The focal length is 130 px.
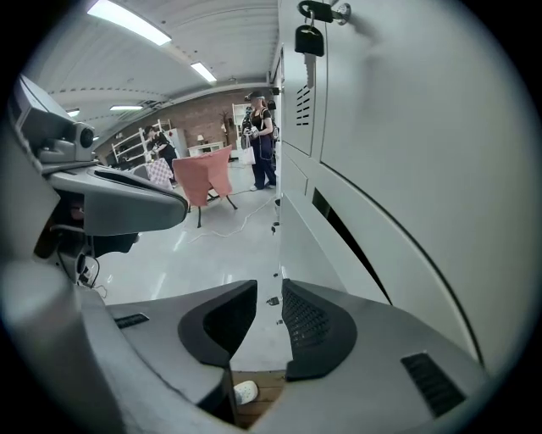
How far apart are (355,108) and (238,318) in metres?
0.167

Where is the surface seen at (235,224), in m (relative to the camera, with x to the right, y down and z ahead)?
(-0.438, 0.096, 1.548)

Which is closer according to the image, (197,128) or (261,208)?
(261,208)

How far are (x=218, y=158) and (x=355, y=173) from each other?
139.7 cm

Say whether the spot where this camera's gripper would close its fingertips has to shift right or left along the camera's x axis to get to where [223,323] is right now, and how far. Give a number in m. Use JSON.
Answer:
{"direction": "left", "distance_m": 0.022}

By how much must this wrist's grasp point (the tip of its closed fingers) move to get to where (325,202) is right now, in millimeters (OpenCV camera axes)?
(76, -71, 48)

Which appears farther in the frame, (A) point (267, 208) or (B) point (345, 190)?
(A) point (267, 208)

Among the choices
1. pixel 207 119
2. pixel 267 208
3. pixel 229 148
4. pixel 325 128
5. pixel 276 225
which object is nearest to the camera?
pixel 325 128

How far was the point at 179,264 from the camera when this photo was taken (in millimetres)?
1100

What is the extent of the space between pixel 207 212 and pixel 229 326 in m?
1.942

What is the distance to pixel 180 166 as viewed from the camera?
1.029 m

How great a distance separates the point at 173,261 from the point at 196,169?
3.246 ft

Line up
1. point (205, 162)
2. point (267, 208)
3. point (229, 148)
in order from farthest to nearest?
point (267, 208) → point (229, 148) → point (205, 162)

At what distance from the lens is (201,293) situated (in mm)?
70

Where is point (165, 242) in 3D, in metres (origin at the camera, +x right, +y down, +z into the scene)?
(-1.323, 0.331, 1.320)

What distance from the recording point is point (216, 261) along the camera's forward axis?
114.2 centimetres

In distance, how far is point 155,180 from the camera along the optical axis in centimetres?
213.7

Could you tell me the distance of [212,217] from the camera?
167.4 cm

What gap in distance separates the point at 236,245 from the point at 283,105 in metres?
1.242

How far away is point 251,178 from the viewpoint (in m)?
2.667

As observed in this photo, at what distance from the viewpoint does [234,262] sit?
3.725ft

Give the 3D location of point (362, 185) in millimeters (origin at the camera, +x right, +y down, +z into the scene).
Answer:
(58, -20, 70)

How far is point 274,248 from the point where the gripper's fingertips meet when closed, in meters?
1.161

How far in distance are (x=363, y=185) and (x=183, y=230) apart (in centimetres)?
186.2

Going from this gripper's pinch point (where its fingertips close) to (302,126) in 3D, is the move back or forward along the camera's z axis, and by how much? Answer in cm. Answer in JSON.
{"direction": "forward", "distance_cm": 6.2}
